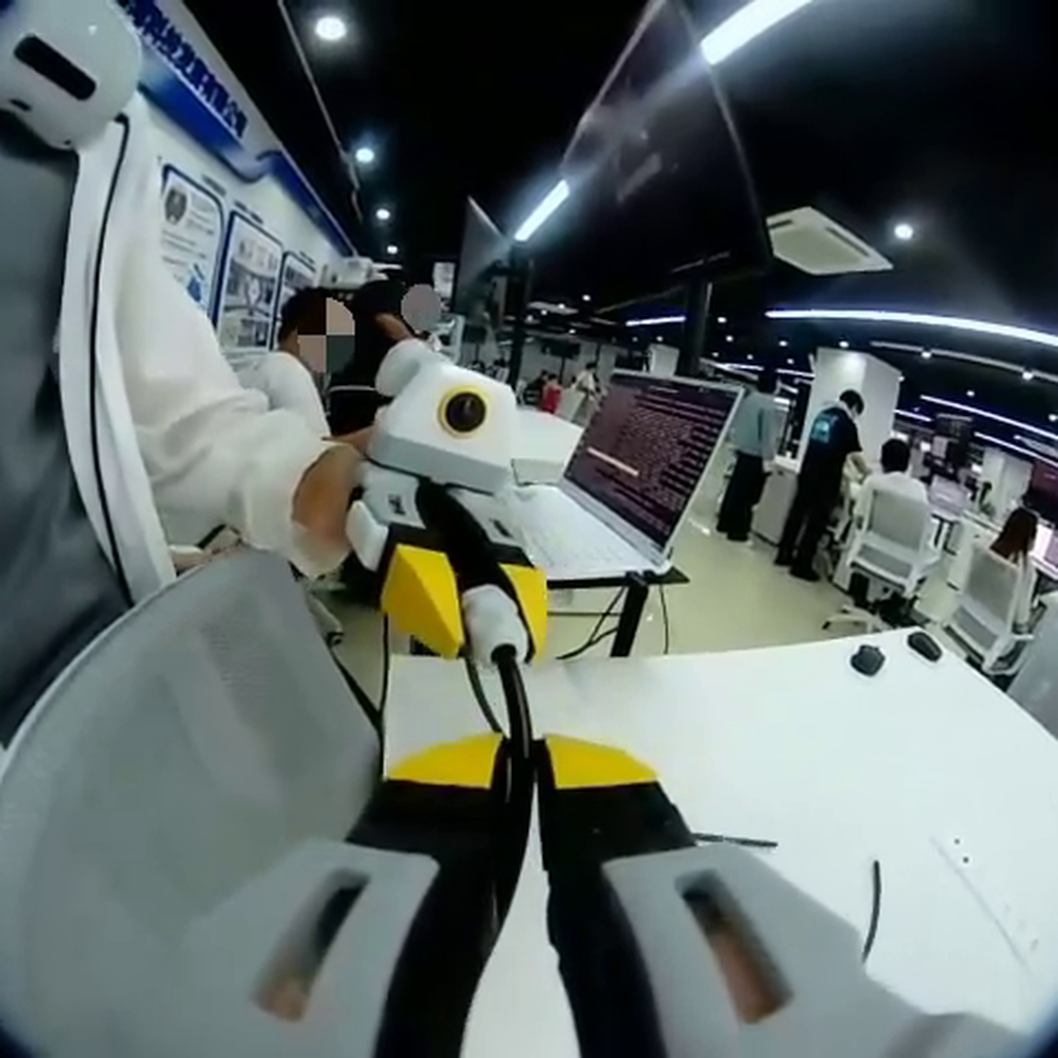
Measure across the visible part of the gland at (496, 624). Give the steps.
Physical size ~ 1.9 cm
Edge pixels: (465, 631), (521, 620)
Size in the image = sqrt((521 - 465)**2 + (631 - 620)**2) = 57 px
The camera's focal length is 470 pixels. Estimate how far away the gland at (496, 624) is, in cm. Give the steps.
Distance from the camera = focal length * physical size / size in the image = 470 * 1.9 / 57 = 15.7 cm
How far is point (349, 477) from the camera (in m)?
0.266
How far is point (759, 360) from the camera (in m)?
5.074
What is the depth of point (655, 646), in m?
2.087
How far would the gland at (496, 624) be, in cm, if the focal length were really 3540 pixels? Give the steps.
Distance from the camera = focal length * physical size / size in the image = 3540 * 1.9 / 57 = 118.0 cm
